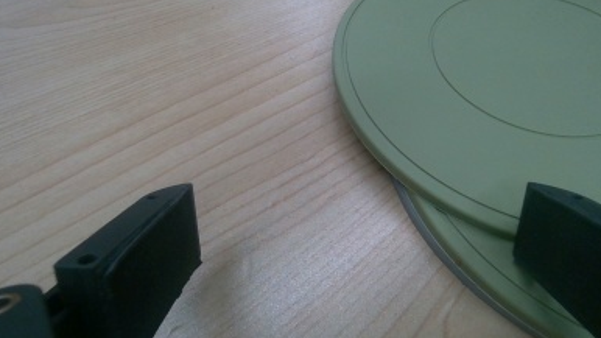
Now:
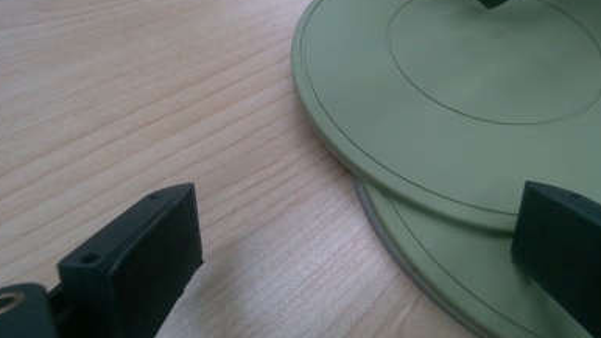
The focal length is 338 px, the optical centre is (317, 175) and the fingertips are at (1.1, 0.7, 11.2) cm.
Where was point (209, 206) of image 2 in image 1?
[248, 199]
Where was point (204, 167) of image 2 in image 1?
[241, 162]
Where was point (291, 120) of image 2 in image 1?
[327, 115]
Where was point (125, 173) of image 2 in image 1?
[163, 167]
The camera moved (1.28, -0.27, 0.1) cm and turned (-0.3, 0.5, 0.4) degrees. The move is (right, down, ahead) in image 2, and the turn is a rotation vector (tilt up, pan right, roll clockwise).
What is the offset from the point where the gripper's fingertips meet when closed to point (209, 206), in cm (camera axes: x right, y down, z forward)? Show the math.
Same point in image 1: (248, 199)
Lens distortion: small
Without the rotation = (248, 199) rotated by (0.3, -0.5, -0.4) degrees = (245, 198)
Disparity in x = 245 - 209 = 36 px
Pixels from centre = 245 - 317 = -72 px
Depth = (focal length * move right - pixels from centre * move ahead) / disparity = (338 * 1.28 - (-72) * 0.1) / 36 = (432.64 - (-7.2)) / 36 = 439.84 / 36 = 12.2 cm
Right of the camera = (x - centre x) * depth / focal length = (209 - 317) * 12.2 / 338 = -3.9 cm
Down from the camera = (y - centre y) * depth / focal length = (206 - 175) * 12.2 / 338 = 1.1 cm
Offset = (right, down, depth) - fingertips = (-3.9, 1.1, 12.2) - (1.1, 0.7, 11.2) = (-5.0, 0.4, 1.0) cm
If I closed now, would that point be between the fingertips? maybe
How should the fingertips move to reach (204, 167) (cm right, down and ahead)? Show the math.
Same point in image 1: (241, 162)
Lens distortion: small
Without the rotation = (241, 162) rotated by (0.3, -0.5, -0.4) degrees = (238, 161)
Disparity in x = 238 - 204 = 34 px
Pixels from centre = 238 - 317 = -79 px
Depth = (focal length * move right - pixels from centre * move ahead) / disparity = (338 * 1.28 - (-79) * 0.1) / 34 = (432.64 - (-7.9)) / 34 = 440.54 / 34 = 13.0 cm
Right of the camera = (x - centre x) * depth / focal length = (204 - 317) * 13.0 / 338 = -4.3 cm
Down from the camera = (y - centre y) * depth / focal length = (167 - 175) * 13.0 / 338 = -0.3 cm
Offset = (right, down, depth) - fingertips = (-4.3, -0.3, 13.0) - (1.1, 0.7, 11.2) = (-5.4, -1.0, 1.8) cm
If I closed now, would that point be between the fingertips? no
